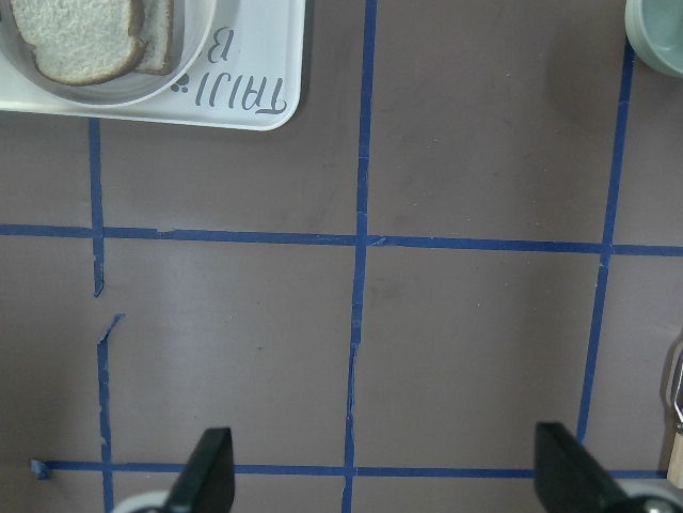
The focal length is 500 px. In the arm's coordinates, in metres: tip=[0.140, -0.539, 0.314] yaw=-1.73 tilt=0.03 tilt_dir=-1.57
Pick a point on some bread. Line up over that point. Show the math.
Bread: pixel (86, 42)
Where the gripper would land: (346, 282)
Gap right in the picture ≈ -0.208 m
Gap up in the picture ≈ 0.209 m
Picture right, in the arm's axes = (cos(yaw), sin(yaw)) = (cos(-1.73), sin(-1.73)) = (-0.159, -0.987)
Picture up, in the arm's axes = (-sin(yaw), cos(yaw)) = (0.987, -0.159)
Move = gap right × picture right + gap up × picture up = -0.208 × (-0.159, -0.987) + 0.209 × (0.987, -0.159) = (0.239, 0.172) m
Goal = tip + move = (0.140, -0.539) + (0.239, 0.172) = (0.379, -0.367) m
Distance to move = √(0.239² + 0.172²) = 0.294 m
Lined up to begin with (within 0.02 m)? 0.294 ≥ 0.02, so no
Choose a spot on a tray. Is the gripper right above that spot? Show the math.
Tray: pixel (242, 84)
Where the gripper would land: (346, 282)
Gap right in the picture ≈ -0.089 m
Gap up in the picture ≈ 0.181 m
Picture right, in the arm's axes = (cos(yaw), sin(yaw)) = (cos(-1.73), sin(-1.73)) = (-0.159, -0.987)
Picture up, in the arm's axes = (-sin(yaw), cos(yaw)) = (0.987, -0.159)
Move = gap right × picture right + gap up × picture up = -0.089 × (-0.159, -0.987) + 0.181 × (0.987, -0.159) = (0.193, 0.059) m
Goal = tip + move = (0.140, -0.539) + (0.193, 0.059) = (0.333, -0.480) m
Distance to move = √(0.193² + 0.059²) = 0.202 m
Lined up (within 0.02 m)? 0.202 ≥ 0.02, so no
